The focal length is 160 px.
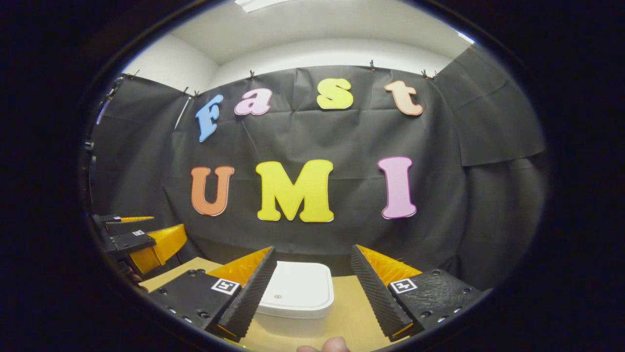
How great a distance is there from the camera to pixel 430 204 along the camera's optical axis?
1.873 feet

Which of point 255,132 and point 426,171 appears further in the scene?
point 255,132

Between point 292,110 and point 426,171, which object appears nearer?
point 426,171

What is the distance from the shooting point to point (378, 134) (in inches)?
26.14

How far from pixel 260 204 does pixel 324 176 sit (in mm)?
322

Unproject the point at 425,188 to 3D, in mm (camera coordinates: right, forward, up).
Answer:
(512, 582, -37)

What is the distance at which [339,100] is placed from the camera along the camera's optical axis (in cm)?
72.5

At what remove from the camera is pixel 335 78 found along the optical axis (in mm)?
754

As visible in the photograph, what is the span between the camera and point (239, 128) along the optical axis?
754 mm

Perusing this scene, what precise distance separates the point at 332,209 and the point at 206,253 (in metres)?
0.79

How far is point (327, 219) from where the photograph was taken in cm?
63.7

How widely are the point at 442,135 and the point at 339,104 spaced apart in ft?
1.93

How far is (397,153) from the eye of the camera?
2.065 ft

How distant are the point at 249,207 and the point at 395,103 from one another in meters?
0.96

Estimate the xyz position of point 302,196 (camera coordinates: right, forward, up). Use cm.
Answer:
(-5.0, 66.0, -7.5)

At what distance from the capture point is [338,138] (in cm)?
69.6

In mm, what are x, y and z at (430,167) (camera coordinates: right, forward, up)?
(555, 581, 74)

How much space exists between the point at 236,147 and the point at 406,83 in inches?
43.59

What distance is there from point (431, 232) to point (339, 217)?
1.595 ft

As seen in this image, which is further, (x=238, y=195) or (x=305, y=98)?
(x=305, y=98)

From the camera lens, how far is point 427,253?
547 mm
